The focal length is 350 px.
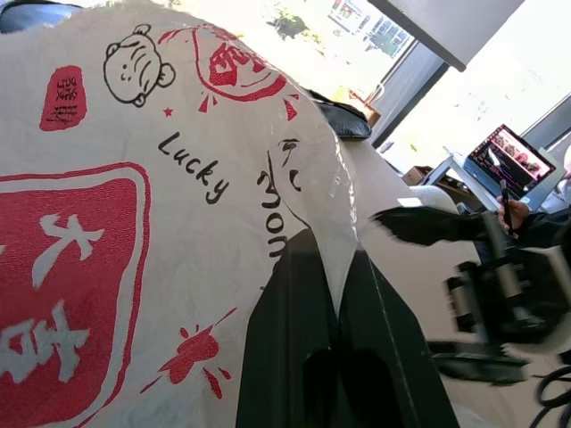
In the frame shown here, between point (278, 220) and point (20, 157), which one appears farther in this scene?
point (20, 157)

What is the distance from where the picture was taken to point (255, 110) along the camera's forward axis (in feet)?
0.43

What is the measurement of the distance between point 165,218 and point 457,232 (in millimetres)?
181

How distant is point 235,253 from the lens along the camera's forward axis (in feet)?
0.41

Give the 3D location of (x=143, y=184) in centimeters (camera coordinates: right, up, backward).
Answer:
(-5.7, 1.3, -14.2)

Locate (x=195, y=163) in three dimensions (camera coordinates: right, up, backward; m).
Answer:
(-0.035, 0.020, -0.137)

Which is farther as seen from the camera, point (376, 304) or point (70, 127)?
point (70, 127)

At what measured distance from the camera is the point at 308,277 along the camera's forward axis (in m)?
0.07

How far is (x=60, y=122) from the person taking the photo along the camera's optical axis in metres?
0.15

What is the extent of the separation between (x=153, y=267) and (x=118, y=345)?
1.28 inches

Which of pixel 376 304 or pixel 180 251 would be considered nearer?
pixel 376 304

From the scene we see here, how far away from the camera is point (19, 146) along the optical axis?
0.526ft

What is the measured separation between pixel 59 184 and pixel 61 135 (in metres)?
0.02

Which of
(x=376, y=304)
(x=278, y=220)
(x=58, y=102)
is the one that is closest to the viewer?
(x=376, y=304)

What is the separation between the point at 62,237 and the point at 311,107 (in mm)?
118

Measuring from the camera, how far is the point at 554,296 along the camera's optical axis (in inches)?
7.63

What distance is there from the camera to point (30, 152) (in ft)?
0.52

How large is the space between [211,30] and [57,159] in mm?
88

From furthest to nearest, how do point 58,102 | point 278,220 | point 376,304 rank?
point 58,102, point 278,220, point 376,304

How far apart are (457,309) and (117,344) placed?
19.9 cm

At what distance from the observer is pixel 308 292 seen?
0.221ft

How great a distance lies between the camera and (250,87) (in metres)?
0.14

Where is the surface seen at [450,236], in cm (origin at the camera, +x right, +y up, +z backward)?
(10.8, -1.4, -22.8)
